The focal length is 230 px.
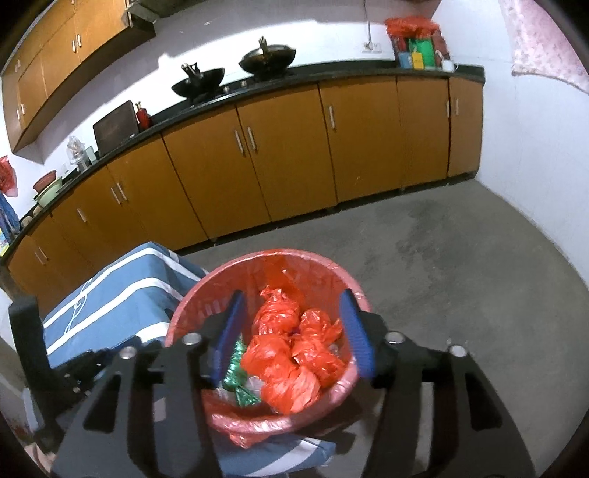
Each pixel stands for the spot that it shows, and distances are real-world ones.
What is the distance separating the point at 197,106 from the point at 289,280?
0.869m

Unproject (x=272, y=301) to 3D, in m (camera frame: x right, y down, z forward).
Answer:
(-0.034, 0.103, 0.369)

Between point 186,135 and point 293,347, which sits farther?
point 186,135

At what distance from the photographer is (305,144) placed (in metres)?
0.987

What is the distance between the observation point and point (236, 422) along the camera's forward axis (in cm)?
16.4

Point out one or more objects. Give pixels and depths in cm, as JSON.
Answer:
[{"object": "green bag", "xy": [236, 371], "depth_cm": 27.0}, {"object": "orange-red bags", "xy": [291, 353], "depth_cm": 26.1}, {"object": "basket", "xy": [191, 305], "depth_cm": 31.6}]

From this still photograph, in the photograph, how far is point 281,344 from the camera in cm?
26.6

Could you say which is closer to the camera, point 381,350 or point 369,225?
point 381,350

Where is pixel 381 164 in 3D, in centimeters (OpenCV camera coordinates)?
(47.2, -40.3, 109.2)

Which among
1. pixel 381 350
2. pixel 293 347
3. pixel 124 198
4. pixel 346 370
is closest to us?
pixel 381 350

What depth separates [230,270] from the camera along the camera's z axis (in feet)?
1.187

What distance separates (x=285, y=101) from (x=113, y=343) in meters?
1.015

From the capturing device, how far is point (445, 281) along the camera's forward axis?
745 mm

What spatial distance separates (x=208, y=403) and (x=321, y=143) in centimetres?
105.0

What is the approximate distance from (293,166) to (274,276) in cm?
78.6

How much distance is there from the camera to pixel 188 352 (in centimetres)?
6.6

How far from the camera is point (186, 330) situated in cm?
29.0

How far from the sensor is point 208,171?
99.5 centimetres
